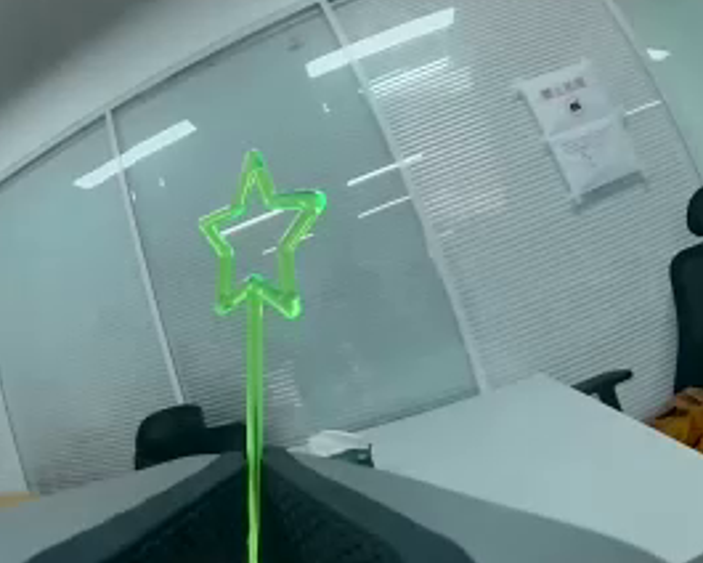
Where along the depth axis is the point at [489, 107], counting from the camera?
1.40m
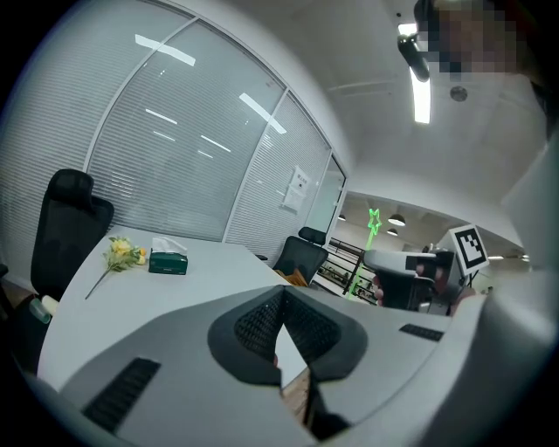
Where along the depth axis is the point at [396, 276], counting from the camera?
0.13m
